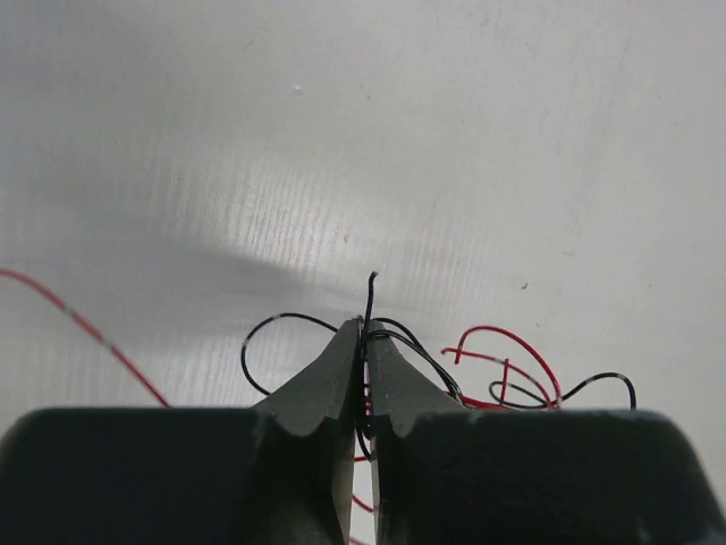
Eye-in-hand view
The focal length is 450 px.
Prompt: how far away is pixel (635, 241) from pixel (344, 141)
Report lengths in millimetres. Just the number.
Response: 194

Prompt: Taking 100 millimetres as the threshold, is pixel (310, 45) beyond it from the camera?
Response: Yes.

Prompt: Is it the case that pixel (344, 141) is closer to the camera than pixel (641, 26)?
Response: Yes.

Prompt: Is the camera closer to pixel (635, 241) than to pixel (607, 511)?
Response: No.

